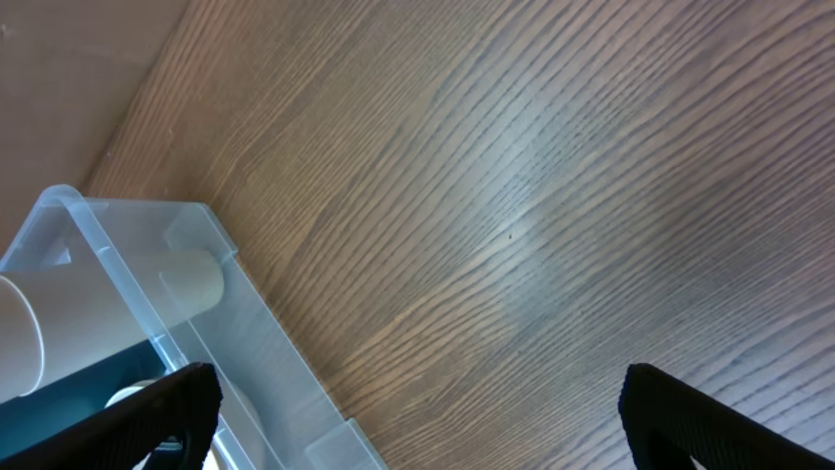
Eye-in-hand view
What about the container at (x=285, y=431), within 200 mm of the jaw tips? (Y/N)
N
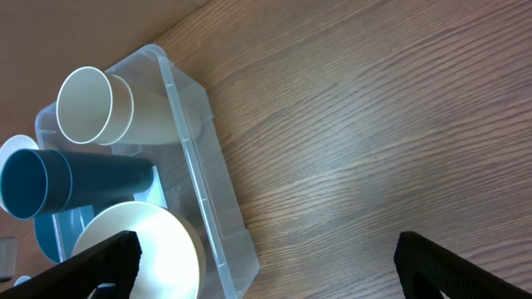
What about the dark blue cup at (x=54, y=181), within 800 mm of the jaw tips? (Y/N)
Y
